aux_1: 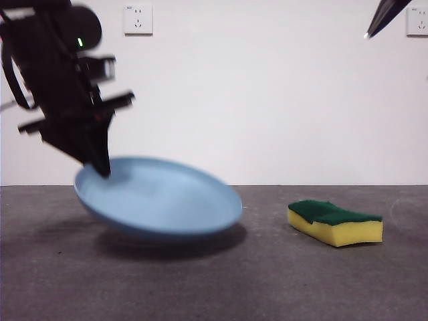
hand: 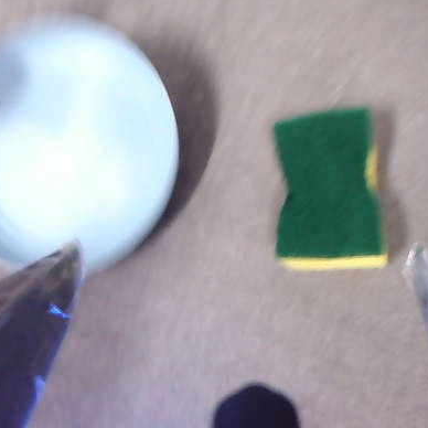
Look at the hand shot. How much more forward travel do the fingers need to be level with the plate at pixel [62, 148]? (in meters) 0.293 m.
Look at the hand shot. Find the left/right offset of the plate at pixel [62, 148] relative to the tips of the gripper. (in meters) Left: 0.161 m.
